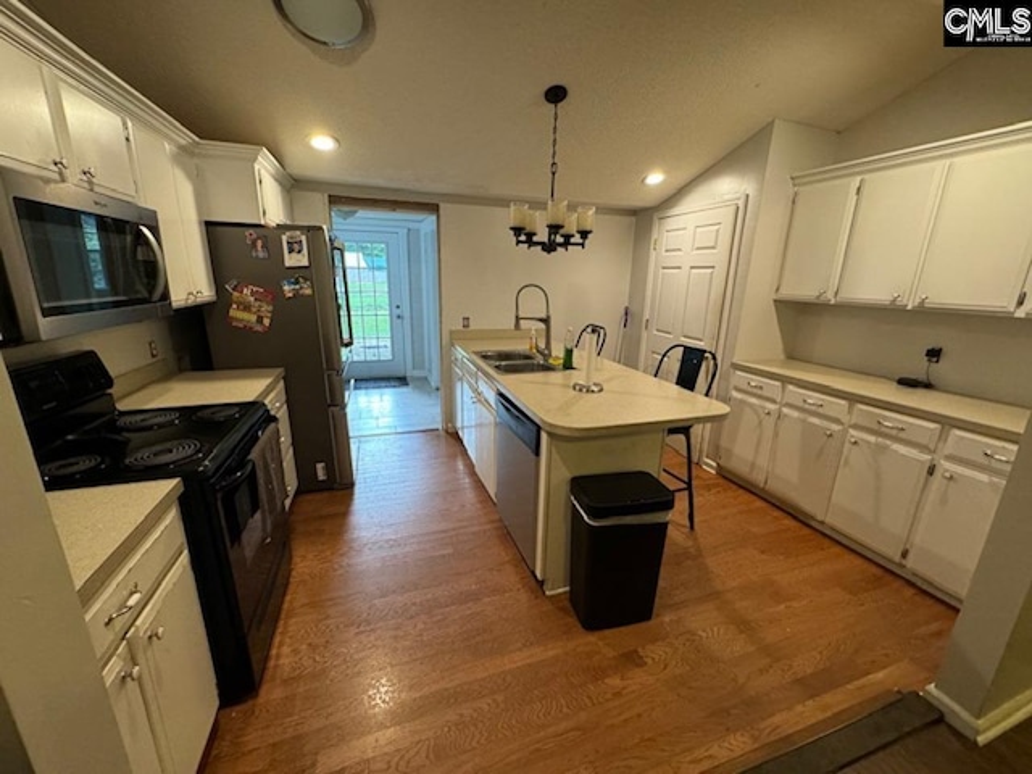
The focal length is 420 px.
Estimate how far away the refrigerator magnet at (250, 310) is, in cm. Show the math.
Edge pixels: (250, 284), (250, 330)
Real span ≈ 28.1 cm
Span in pixels = 330 - 284 = 46 px
Distance from the camera = focal length × real span / span in pixels = 420 × 28.1 / 46 = 256.6 cm
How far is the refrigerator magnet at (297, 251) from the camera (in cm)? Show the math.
Edge pixels: (295, 230), (295, 268)
Real span ≈ 22.8 cm
Span in pixels = 268 - 230 = 38 px
Distance from the camera = focal length × real span / span in pixels = 420 × 22.8 / 38 = 252.0 cm
